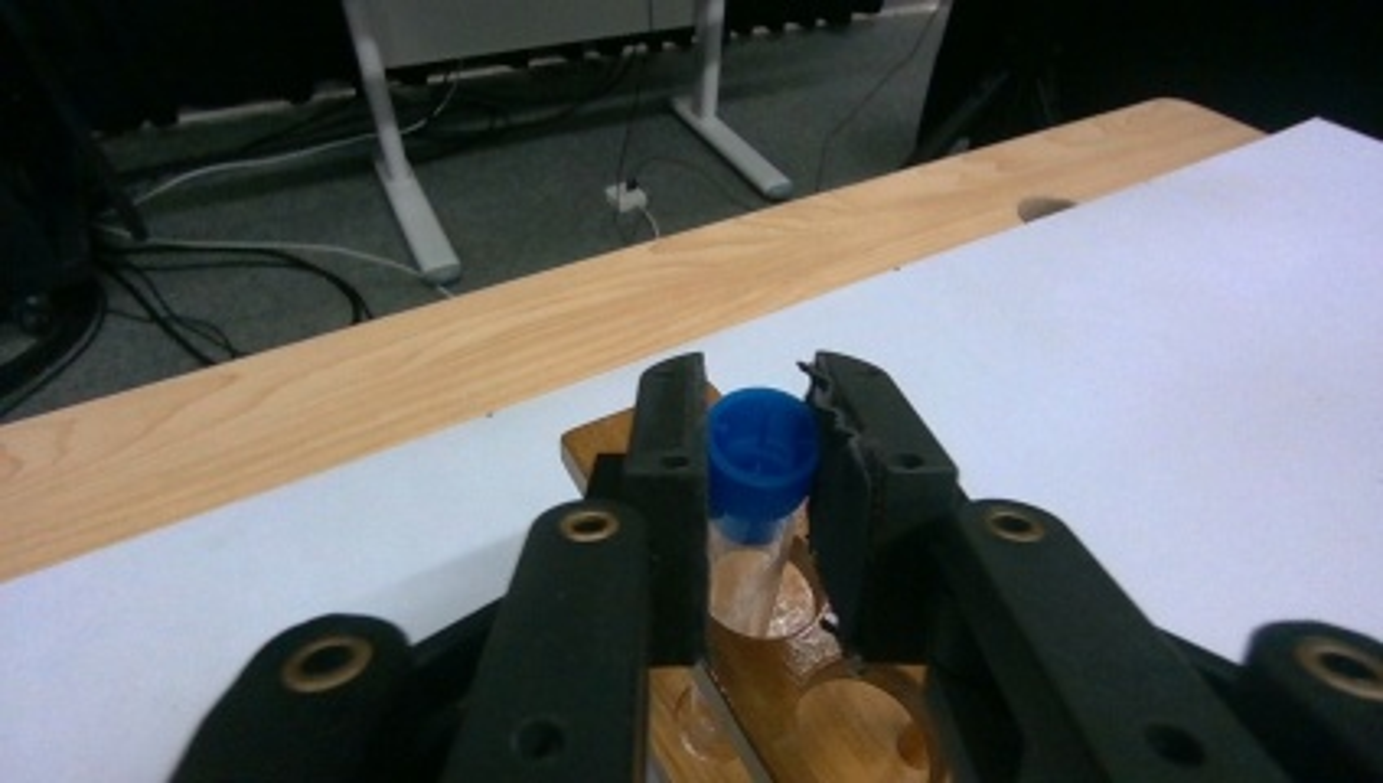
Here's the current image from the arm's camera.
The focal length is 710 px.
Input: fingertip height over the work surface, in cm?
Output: The tips are 10.9 cm up.
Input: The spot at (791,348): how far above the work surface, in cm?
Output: Its height is 0.0 cm.
